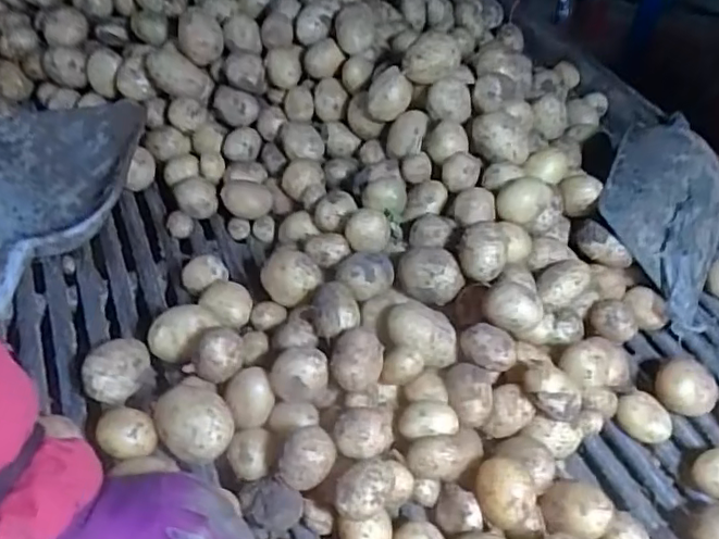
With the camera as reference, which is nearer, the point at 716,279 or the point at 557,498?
the point at 557,498

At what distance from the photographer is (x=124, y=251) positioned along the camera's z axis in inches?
29.05

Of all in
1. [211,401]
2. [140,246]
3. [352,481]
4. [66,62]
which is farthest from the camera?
[66,62]

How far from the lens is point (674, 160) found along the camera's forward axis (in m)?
0.70

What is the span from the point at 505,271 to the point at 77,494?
401mm

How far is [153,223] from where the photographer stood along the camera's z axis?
0.78 metres

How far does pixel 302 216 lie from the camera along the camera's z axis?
0.71 m

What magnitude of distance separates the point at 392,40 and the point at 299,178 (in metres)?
0.24

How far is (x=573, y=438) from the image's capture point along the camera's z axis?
1.768 feet

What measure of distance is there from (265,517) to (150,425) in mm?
129

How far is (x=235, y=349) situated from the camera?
543mm

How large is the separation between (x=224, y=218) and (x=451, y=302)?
1.007 feet

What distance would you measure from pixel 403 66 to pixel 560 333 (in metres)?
0.35

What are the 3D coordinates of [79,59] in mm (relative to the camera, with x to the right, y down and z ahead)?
(-380, -284, 877)

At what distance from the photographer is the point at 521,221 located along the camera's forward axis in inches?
24.98

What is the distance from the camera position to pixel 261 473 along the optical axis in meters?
0.51

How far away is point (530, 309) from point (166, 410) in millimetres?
322

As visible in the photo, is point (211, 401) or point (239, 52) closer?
point (211, 401)

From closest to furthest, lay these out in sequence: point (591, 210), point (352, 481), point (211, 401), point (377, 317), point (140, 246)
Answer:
point (352, 481) < point (211, 401) < point (377, 317) < point (591, 210) < point (140, 246)

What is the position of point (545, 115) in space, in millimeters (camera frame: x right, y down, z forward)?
(231, -190, 784)

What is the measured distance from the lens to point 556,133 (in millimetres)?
810

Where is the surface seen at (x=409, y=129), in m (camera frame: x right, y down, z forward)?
(0.058, -0.159, 0.728)

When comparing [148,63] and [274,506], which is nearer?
[274,506]
